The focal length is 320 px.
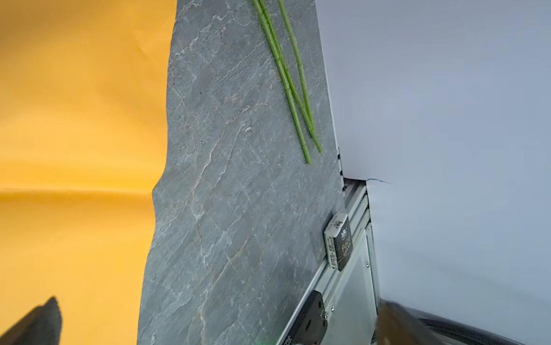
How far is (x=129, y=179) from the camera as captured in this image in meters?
0.203

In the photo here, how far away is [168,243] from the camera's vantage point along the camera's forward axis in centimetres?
24.0

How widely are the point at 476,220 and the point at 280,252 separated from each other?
0.336 metres

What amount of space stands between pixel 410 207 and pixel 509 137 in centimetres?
17.1

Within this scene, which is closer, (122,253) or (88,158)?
(88,158)

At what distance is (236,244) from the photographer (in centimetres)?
31.3

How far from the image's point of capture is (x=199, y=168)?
0.260 metres

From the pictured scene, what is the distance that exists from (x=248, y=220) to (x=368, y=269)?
397mm

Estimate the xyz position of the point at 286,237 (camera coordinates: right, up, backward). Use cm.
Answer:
(0.9, -7.0, -39.3)

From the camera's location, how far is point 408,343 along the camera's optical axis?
0.301 feet

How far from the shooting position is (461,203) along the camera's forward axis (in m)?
0.553

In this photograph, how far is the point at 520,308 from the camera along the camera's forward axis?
61.6 cm

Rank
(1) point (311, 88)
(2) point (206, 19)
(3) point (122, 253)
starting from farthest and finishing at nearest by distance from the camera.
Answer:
(1) point (311, 88) > (2) point (206, 19) > (3) point (122, 253)

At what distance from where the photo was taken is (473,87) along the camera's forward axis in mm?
450

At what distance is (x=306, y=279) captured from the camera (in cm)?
44.8

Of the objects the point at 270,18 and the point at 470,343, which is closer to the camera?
the point at 270,18

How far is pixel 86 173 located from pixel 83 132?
0.023m

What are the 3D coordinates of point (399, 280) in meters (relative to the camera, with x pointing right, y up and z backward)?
(0.226, -0.190, -0.701)

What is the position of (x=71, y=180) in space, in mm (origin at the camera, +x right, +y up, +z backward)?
(-119, -5, -169)

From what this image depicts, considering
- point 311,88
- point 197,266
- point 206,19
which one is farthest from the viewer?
point 311,88
